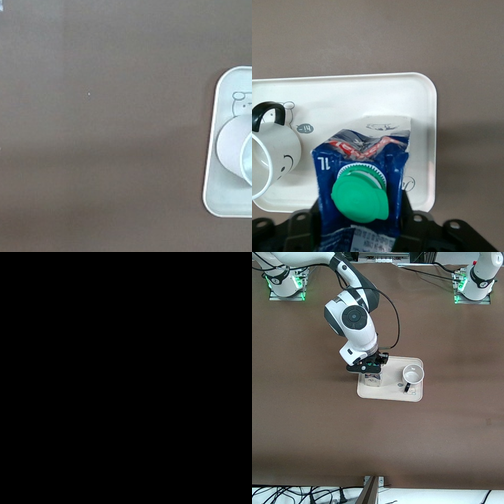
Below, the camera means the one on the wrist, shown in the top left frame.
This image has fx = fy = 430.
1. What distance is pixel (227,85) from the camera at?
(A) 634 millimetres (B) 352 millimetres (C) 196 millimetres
(A) 634 millimetres
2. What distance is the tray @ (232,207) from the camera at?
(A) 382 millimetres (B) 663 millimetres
(B) 663 millimetres
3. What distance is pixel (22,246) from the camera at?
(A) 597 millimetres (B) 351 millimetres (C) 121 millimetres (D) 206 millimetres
(A) 597 millimetres
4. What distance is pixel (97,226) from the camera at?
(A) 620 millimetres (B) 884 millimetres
(A) 620 millimetres
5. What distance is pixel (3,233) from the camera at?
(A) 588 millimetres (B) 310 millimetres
(A) 588 millimetres
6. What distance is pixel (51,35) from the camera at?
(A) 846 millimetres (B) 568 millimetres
(B) 568 millimetres
